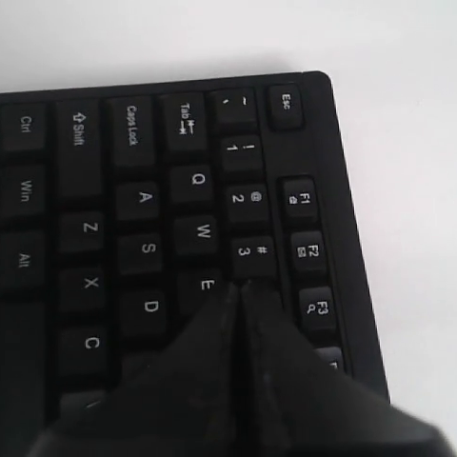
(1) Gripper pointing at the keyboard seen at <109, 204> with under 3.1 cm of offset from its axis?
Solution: no
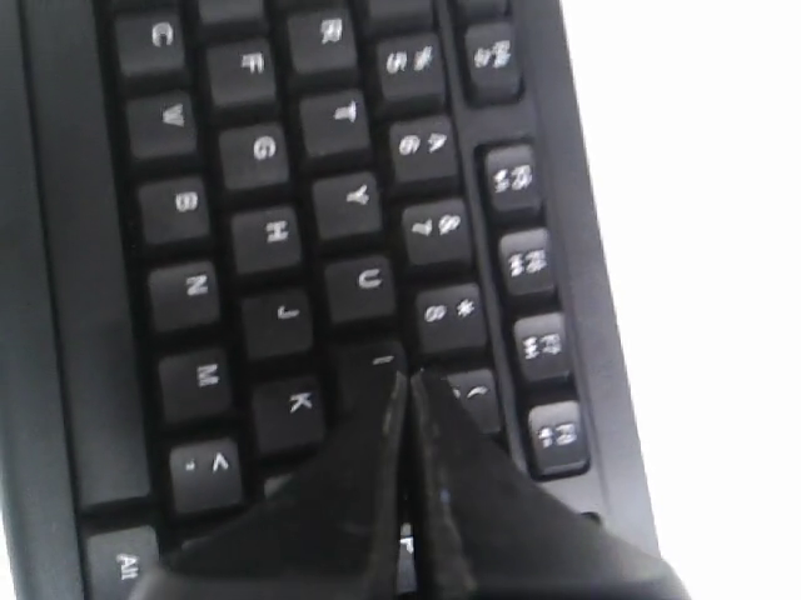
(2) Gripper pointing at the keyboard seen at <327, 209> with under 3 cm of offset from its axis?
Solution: no
